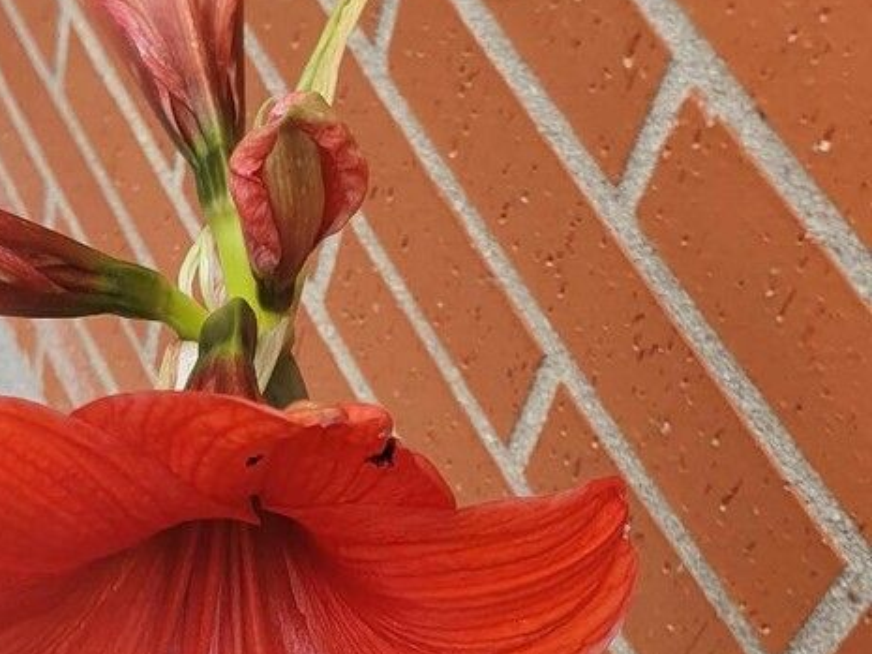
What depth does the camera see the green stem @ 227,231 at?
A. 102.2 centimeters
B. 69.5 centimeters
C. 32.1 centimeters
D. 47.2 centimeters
D
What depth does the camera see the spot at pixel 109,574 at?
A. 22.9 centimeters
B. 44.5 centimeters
B
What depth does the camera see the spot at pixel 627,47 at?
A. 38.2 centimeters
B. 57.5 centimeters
B
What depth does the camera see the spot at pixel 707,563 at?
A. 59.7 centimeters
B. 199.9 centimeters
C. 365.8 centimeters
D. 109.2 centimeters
A
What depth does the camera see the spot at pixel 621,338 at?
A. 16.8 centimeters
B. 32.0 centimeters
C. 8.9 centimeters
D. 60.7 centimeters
D
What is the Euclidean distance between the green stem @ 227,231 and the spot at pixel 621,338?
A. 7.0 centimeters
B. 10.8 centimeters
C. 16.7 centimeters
C
